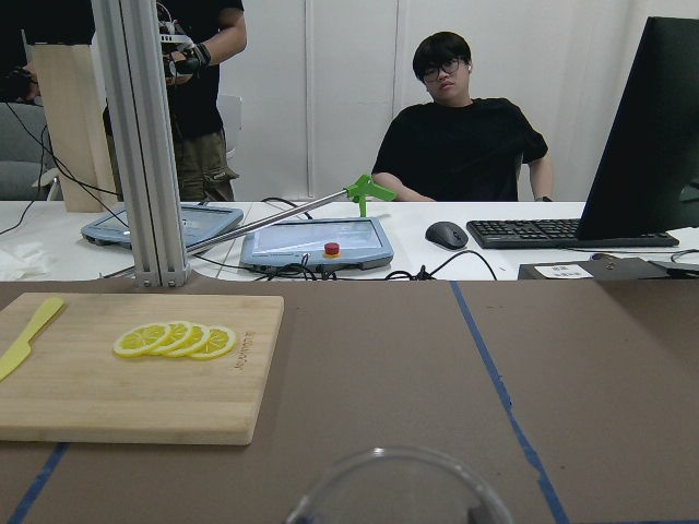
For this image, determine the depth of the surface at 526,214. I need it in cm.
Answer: It's about 130.6 centimetres away.
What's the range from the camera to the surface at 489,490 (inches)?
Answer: Approximately 15.4 inches.
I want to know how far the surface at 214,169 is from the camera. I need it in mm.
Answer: The depth is 1686 millimetres.
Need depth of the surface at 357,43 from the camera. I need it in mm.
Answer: 2373 millimetres.
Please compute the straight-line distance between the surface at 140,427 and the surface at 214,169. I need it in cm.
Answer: I get 136.6 centimetres.
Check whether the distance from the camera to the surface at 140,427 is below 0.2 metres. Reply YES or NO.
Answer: NO
